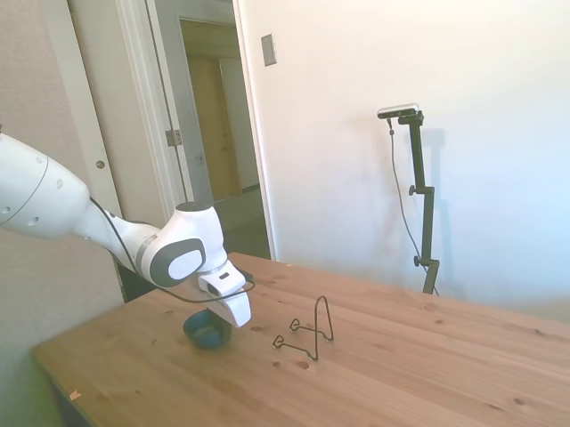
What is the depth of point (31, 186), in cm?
43.0
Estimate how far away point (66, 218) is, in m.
0.472
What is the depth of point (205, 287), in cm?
70.6
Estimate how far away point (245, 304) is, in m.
0.709
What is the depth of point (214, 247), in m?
0.688
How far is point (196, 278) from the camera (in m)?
0.709
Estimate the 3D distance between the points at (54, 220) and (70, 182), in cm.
5.4
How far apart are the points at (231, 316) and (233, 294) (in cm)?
5.2
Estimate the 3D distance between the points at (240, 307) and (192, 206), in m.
0.222
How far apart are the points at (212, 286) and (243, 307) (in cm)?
7.8
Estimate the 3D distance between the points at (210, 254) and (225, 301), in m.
0.096
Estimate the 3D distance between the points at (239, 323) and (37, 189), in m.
0.428
